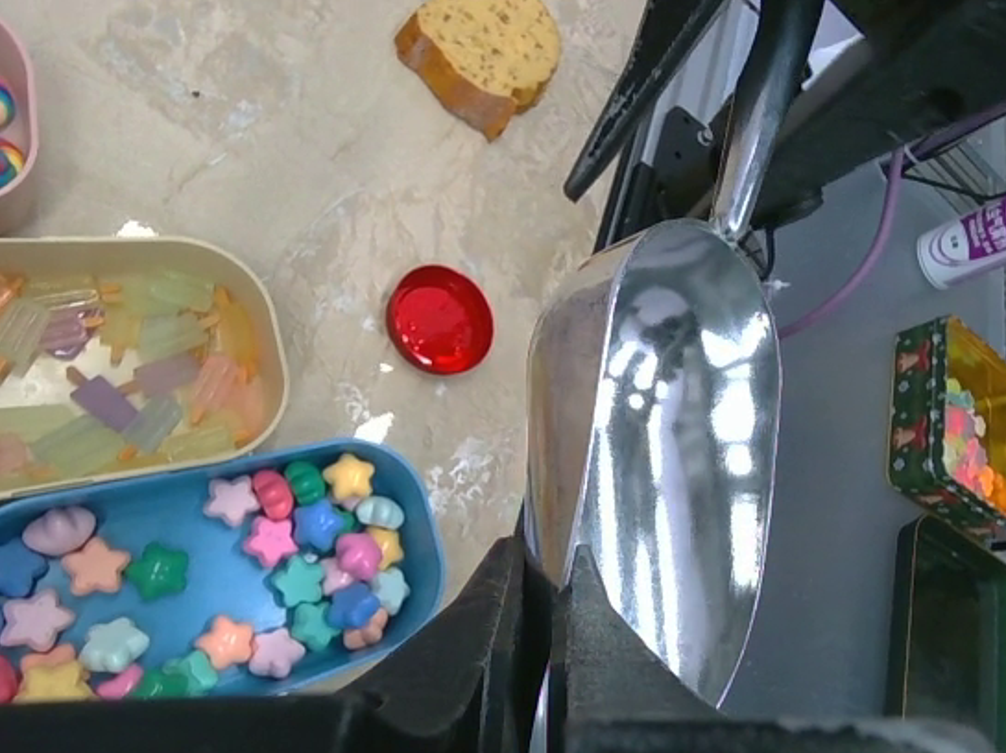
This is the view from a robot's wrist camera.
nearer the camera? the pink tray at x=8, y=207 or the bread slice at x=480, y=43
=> Going with the pink tray.
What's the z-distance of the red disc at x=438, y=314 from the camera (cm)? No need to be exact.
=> I'd say 42 cm.
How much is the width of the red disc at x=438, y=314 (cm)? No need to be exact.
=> Probably around 6 cm.
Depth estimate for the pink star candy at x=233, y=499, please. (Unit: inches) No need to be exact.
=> The depth is 13 in.
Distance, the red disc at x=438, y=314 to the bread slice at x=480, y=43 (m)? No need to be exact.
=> Close to 0.19 m.
